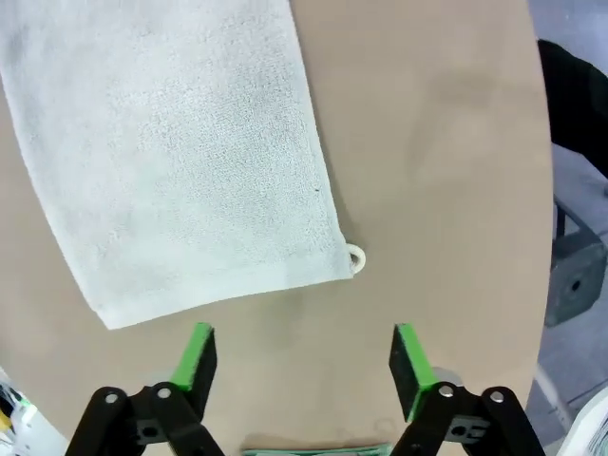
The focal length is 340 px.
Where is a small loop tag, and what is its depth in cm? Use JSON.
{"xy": [356, 259], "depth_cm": 21.6}
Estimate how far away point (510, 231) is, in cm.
20.8
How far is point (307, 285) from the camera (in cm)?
22.3
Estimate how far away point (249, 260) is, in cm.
21.4
